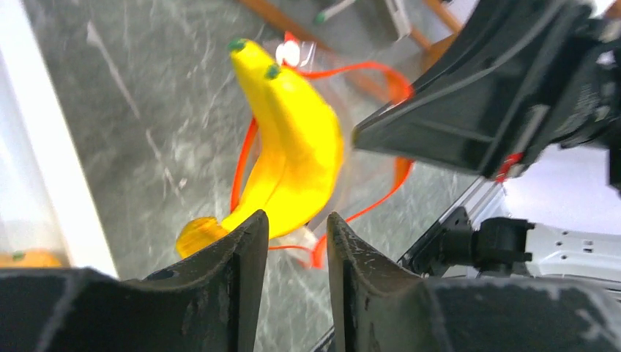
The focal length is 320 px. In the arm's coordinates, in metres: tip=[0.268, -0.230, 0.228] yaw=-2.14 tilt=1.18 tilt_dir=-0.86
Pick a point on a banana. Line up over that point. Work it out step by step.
Banana: pixel (294, 174)
Going straight down, the gripper lands at: (183, 228)
Error right in the picture ≈ 0.021 m
Error up in the picture ≈ 0.029 m
Picture right, in the arm's axes = (cos(yaw), sin(yaw)) = (cos(-2.14), sin(-2.14)) = (-0.539, -0.842)
Picture up, in the arm's axes = (-sin(yaw), cos(yaw)) = (0.842, -0.539)
Move = error right × picture right + error up × picture up = 0.021 × (-0.539, -0.842) + 0.029 × (0.842, -0.539) = (0.013, -0.033) m
Goal = tip + move = (0.268, -0.230) + (0.013, -0.033) = (0.281, -0.263) m
Distance to move = √(0.013² + (-0.033)²) = 0.035 m
Lined up already (within 0.02 m)? 0.035 ≥ 0.02, so no
